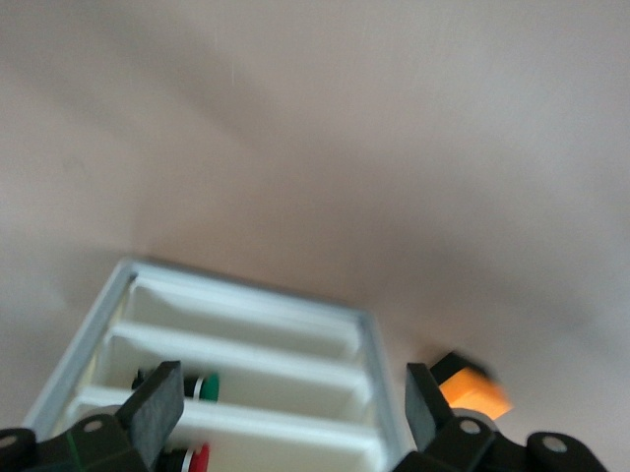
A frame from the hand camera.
How far does the drawer fronts at [246, 364] lie from the point of view of this shot? I need it in centimeters. Tell me briefly.
The depth of the drawer fronts at [246, 364] is 37.1 cm.
How far off is the spot at pixel [228, 75] from the spot at pixel [100, 134]? I need it in centimeters. Answer in a sentence.
Taking depth into account, the spot at pixel [100, 134] and the spot at pixel [228, 75] are 12.8 cm apart.
Is the spot at pixel [444, 142] out past 20 cm from the camera? Write 1 for yes and 0 for no.
1
Determine whether the spot at pixel [228, 75] is located at a distance greater than 10 cm from the camera. Write 1 for yes and 0 for no.
1
Can you see whether the spot at pixel [101, 53] or the spot at pixel [409, 230] is farther from the camera? Answer in a sentence.
Of the spot at pixel [101, 53] and the spot at pixel [409, 230], the camera is farther from the spot at pixel [409, 230].
Tell me how far it is between the spot at pixel [419, 149] and the drawer fronts at [246, 364]. I need it in centimeters. Answer in a sentence.
In the real scene, the spot at pixel [419, 149] and the drawer fronts at [246, 364] are separated by 26.1 cm, point to point.
the depth at the spot at pixel [419, 149]? I need it in centimeters. Answer in a sentence.
From the lens, the spot at pixel [419, 149] is about 34.8 cm away.
What's the distance to the spot at pixel [100, 134] from the camera position? I need it in centimeters. Answer in a sentence.
From the viewpoint of this photo, the spot at pixel [100, 134] is 33.3 cm away.
